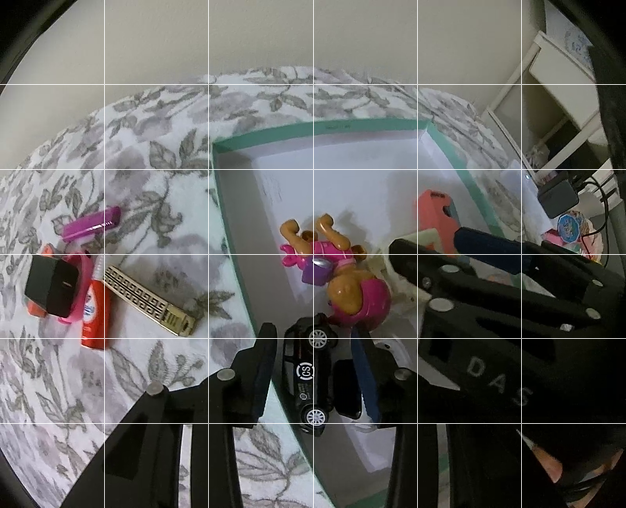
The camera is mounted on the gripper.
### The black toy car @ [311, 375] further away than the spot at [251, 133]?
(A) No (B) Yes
A

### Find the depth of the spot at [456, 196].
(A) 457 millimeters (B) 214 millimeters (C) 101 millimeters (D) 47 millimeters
B

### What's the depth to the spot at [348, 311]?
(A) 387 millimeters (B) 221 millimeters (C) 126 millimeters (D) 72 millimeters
C

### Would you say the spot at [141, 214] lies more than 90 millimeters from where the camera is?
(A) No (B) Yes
B

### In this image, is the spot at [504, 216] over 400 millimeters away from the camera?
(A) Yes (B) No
B

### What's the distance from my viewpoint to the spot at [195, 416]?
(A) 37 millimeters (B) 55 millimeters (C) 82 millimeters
B

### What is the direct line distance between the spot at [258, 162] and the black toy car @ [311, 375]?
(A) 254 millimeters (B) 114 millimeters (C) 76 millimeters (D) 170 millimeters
D

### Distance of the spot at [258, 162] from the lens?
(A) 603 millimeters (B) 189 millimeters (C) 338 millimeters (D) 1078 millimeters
B

